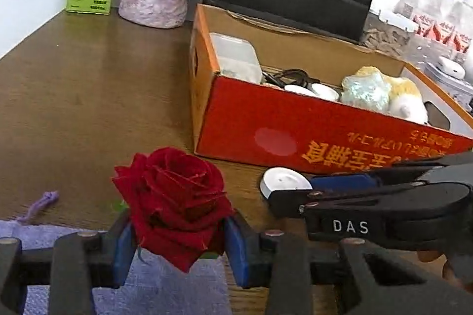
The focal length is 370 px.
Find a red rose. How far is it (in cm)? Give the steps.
Pixel: (172, 203)
Edges: (131, 224), (225, 189)
Apparent size = √((225 − 131)² + (224 − 189)²) = 100 px
Actual size ≈ 3.6 cm
Distance = focal length × actual size ÷ apparent size = 370 × 3.6 ÷ 100 = 13.3 cm
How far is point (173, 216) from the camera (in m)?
0.12
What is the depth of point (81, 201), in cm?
22.6
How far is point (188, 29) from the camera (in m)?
0.58
